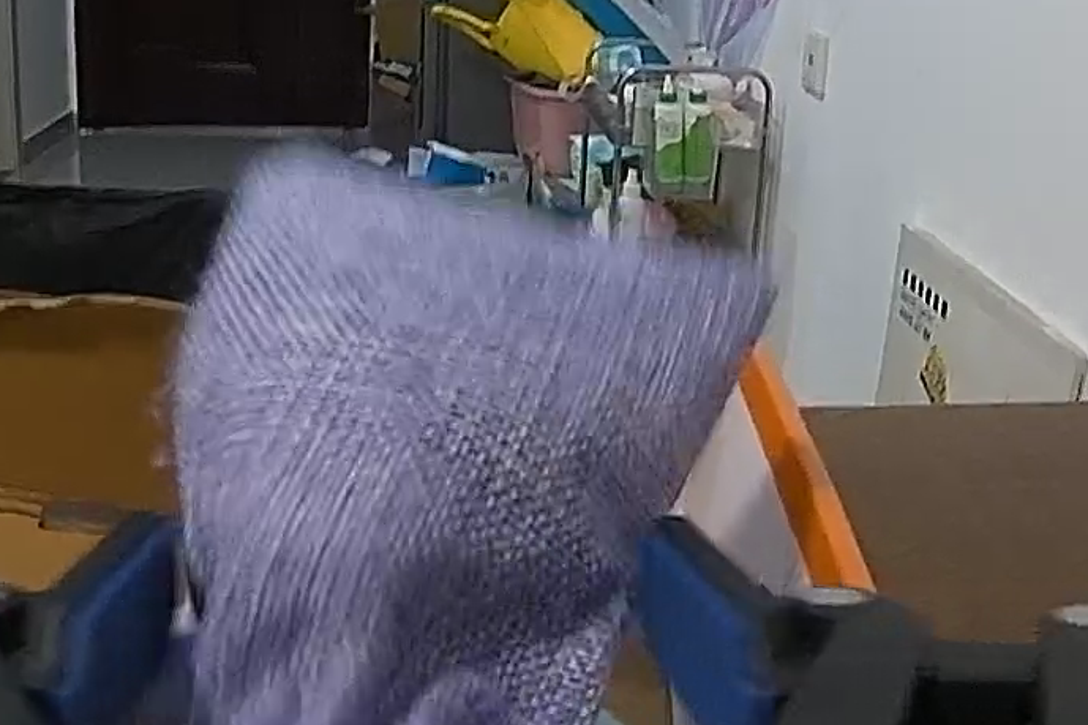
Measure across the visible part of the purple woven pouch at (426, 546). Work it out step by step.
Real span ≈ 5.0 cm
Opposite edges: (180, 485), (625, 596)
Span in the image = √((625 − 180)² + (596 − 485)²) = 459 px
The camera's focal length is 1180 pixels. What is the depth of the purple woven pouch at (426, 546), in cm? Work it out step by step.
Depth = focal length × real span ÷ span in the image = 1180 × 5.0 ÷ 459 = 12.9 cm
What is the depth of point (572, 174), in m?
2.311
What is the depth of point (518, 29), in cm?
245.3
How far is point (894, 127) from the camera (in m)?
1.330
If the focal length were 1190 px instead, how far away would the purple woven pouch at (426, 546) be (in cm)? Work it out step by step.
Depth = focal length × real span ÷ span in the image = 1190 × 5.0 ÷ 459 = 13.0 cm
